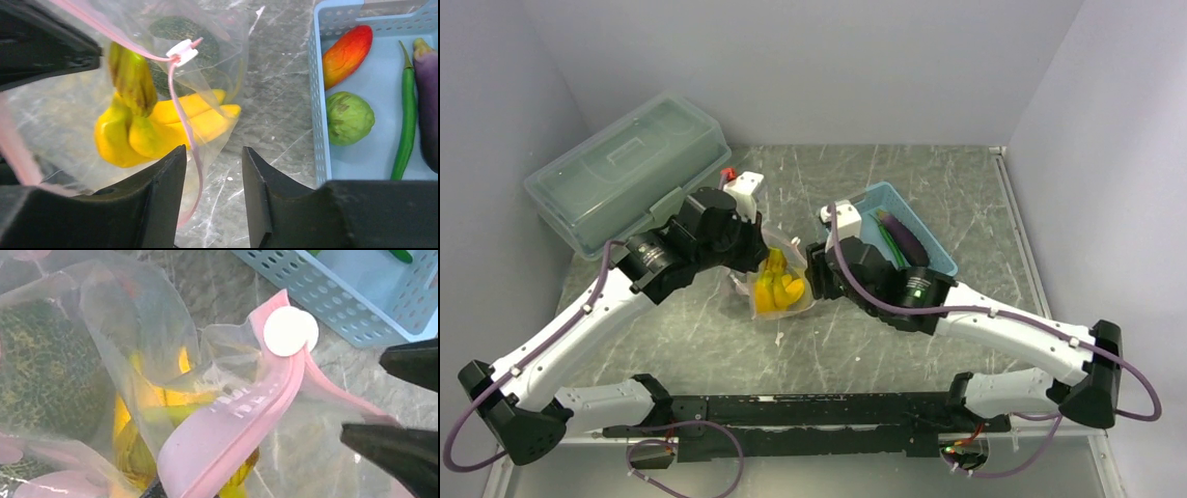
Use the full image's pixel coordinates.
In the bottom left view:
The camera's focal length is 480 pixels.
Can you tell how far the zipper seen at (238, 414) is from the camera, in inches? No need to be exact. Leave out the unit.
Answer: 5
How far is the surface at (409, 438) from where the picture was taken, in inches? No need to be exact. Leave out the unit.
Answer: 7
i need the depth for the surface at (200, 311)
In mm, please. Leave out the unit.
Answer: 415
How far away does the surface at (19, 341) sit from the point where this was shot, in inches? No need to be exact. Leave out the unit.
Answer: 14
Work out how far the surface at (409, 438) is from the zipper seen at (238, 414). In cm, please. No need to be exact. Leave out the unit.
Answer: 8
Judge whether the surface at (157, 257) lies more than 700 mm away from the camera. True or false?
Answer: False.
